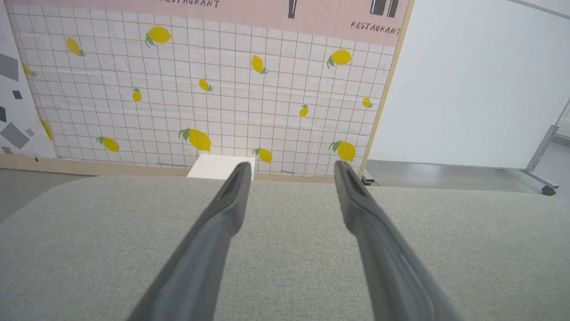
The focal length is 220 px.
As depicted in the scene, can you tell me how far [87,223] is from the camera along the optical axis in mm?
268

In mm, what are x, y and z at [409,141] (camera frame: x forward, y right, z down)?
(1113, 649, -50)

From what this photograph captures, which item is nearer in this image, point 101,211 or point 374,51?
point 101,211

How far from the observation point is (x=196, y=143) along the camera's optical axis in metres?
0.85

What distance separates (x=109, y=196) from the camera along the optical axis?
0.32 m

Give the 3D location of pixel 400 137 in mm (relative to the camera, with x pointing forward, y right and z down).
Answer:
(1098, 593, -72)

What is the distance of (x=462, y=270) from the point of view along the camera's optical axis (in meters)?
0.24

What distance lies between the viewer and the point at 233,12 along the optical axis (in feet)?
2.18

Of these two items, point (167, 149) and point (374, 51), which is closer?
point (374, 51)

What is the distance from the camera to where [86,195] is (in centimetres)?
32.3

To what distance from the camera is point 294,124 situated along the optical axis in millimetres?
842

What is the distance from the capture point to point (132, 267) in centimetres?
21.6

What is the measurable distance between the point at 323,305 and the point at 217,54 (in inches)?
29.05

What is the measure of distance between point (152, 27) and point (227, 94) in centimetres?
30.0

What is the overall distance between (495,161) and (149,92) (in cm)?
177.4

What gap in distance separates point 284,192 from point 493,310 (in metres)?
0.28

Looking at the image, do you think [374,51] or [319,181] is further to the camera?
[319,181]

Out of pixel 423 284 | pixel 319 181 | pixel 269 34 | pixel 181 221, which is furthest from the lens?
pixel 319 181

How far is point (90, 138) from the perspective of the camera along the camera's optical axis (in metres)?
0.82

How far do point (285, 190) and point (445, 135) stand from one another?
1.13 meters

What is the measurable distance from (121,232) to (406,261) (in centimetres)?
30.8

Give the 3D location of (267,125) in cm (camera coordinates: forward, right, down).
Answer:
(83.8, -6.0, -10.3)

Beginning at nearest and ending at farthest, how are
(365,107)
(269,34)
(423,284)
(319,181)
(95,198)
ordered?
(423,284) → (95,198) → (269,34) → (365,107) → (319,181)
